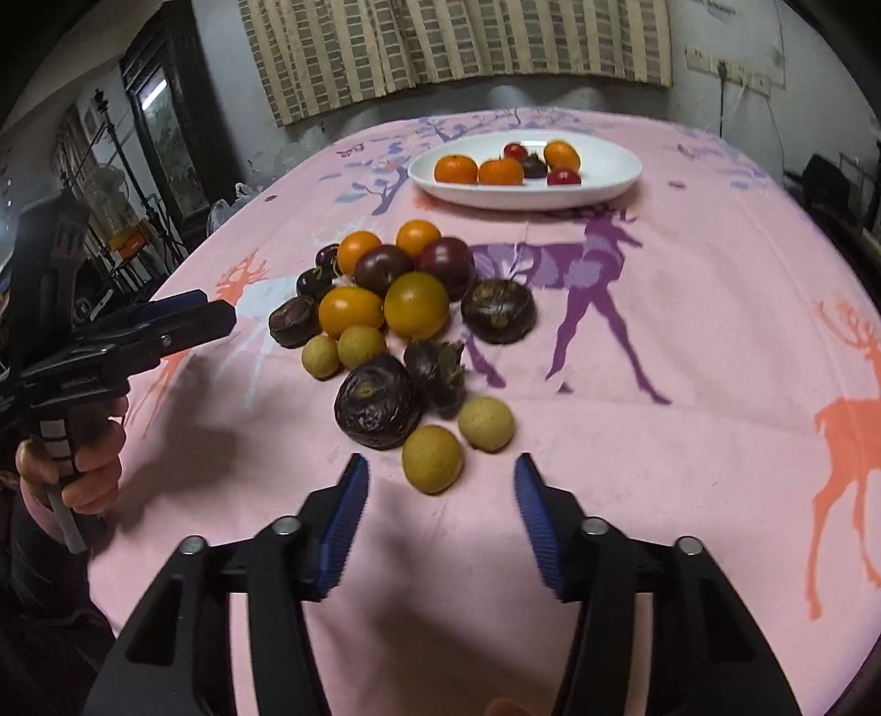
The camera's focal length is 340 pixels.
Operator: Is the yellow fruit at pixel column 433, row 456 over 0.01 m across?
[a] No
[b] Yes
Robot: b
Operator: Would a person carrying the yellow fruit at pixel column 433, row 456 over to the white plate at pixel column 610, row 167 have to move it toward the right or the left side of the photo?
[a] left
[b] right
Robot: b
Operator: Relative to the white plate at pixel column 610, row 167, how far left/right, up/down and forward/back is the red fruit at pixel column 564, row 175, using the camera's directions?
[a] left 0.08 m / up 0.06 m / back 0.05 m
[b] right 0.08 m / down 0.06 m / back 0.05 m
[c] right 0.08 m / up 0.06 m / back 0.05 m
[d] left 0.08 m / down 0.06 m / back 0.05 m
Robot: d
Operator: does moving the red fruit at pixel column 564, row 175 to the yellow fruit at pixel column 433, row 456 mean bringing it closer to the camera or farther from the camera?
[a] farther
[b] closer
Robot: b
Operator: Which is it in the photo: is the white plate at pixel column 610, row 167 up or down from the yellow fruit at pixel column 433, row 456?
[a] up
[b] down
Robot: a
